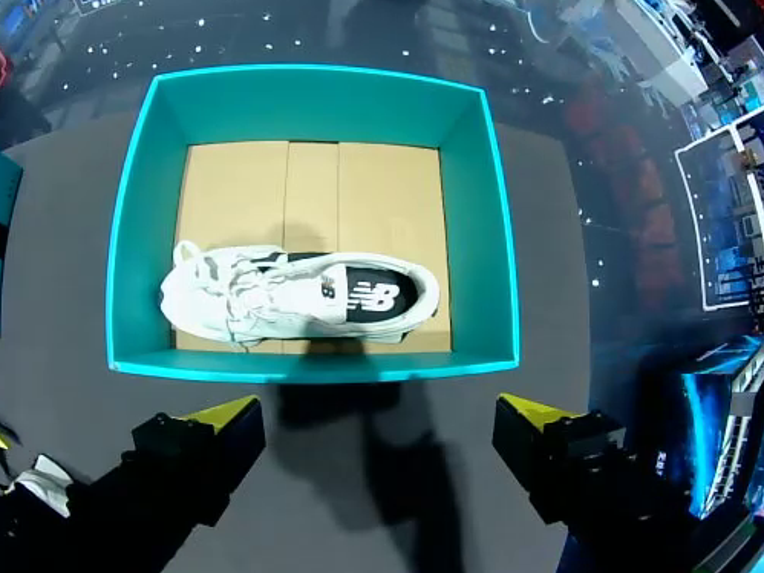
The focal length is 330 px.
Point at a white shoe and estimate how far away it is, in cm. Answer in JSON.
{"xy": [297, 299], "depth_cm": 28.0}
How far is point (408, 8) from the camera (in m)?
0.48
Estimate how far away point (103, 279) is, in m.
0.32
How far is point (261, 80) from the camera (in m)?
0.27
